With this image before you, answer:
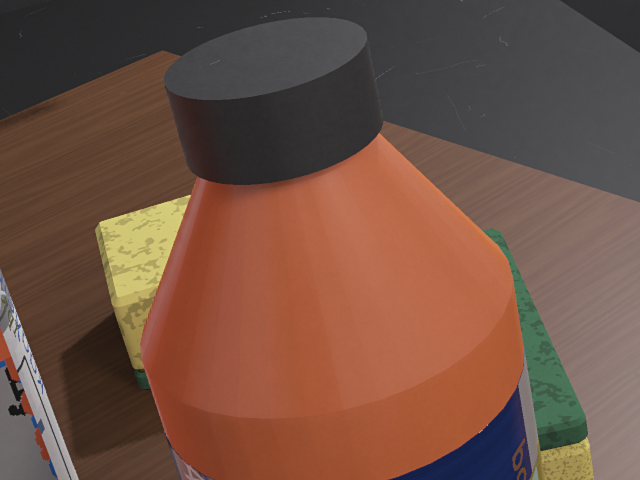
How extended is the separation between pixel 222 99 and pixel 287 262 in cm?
2.5

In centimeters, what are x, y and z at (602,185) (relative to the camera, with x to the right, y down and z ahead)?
(9.4, -1.8, 42.8)

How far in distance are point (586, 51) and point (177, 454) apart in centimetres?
37.5

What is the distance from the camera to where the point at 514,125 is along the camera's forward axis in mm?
483

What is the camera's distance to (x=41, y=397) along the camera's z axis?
29.8cm

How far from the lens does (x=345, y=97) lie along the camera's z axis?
177mm

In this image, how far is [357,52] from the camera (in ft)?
0.58

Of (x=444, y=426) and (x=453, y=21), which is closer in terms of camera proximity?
(x=444, y=426)

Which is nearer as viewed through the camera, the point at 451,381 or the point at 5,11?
the point at 451,381

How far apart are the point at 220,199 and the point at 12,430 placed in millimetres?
66

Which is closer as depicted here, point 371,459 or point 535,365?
point 371,459

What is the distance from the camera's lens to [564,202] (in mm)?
418

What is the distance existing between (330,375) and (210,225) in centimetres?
2.8

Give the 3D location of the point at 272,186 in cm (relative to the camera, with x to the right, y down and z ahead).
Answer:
(-0.7, -0.8, 18.0)

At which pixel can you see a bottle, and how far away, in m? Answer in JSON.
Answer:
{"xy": [325, 284], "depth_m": 0.179}

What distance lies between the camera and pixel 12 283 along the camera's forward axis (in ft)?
1.47

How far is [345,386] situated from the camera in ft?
0.58

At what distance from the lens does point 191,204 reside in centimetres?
19.2
